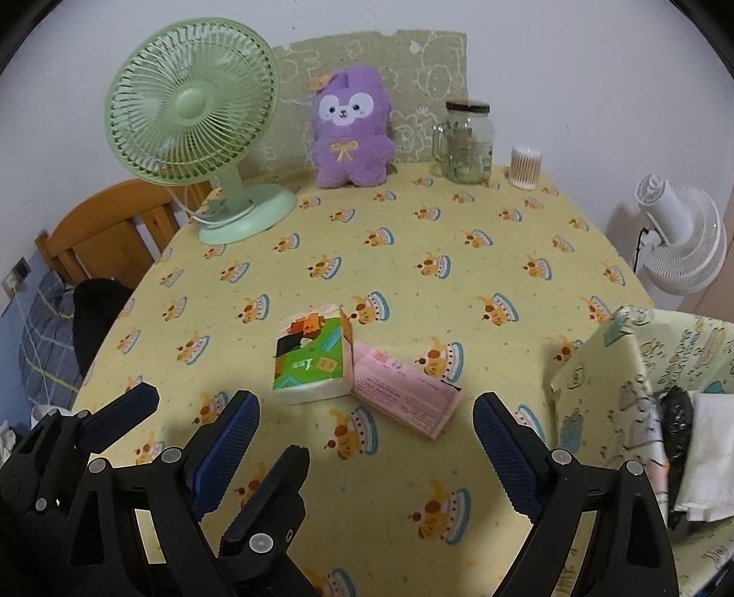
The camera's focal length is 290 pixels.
[request] Seen from the camera, which is farther off, the spot at (363,96) or the spot at (230,144)?
[reply] spot at (363,96)
[request] Seen from the camera, which is farther off, the spot at (437,443) or the spot at (256,501)?
[reply] spot at (437,443)
[request] Seen from the camera, which is farther off, the spot at (392,164) or the spot at (180,282)?
[reply] spot at (392,164)
[request] Need depth of the spot at (271,240) from the camera. Measure in inches. Number only.
[reply] 15
